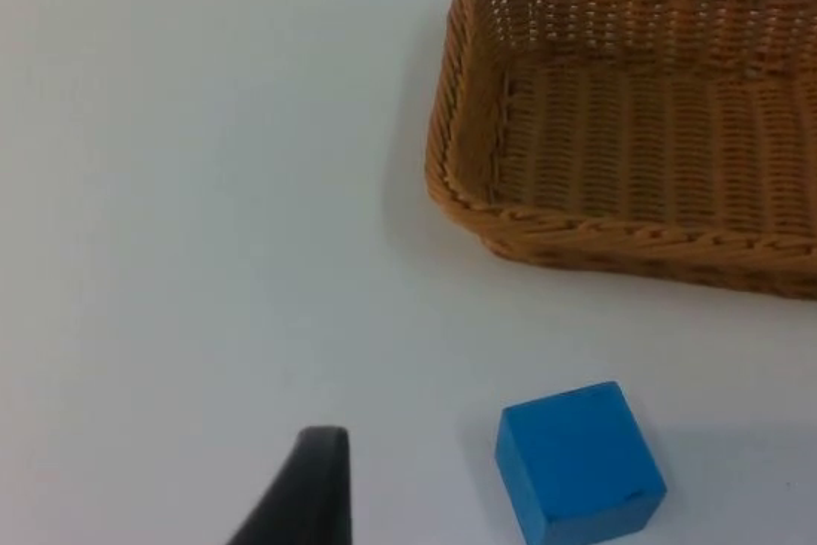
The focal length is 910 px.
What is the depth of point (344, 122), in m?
0.53
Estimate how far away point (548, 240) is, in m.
0.41
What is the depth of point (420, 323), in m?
0.45
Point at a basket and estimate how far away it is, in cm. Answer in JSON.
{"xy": [466, 182], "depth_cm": 44.1}
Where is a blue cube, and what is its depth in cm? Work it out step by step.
Position in the image: (578, 466)
Endpoints: (555, 395), (603, 541)
Apparent span = √((603 − 555)² + (541 − 395)²) = 154 px
Real span ≈ 6.4 cm
Depth = focal length × real span / apparent span = 910 × 6.4 / 154 = 37.8 cm
